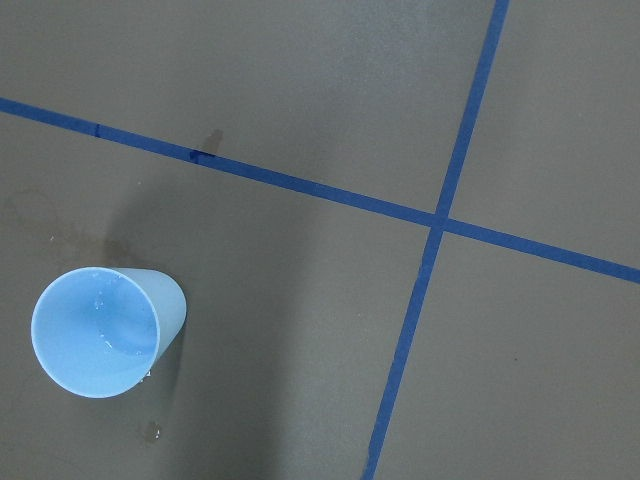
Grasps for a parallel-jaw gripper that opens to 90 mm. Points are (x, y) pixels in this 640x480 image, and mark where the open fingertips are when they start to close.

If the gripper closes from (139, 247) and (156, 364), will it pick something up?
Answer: Yes

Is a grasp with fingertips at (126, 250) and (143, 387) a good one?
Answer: Yes

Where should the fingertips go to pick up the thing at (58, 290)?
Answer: [[124, 252], [177, 359]]

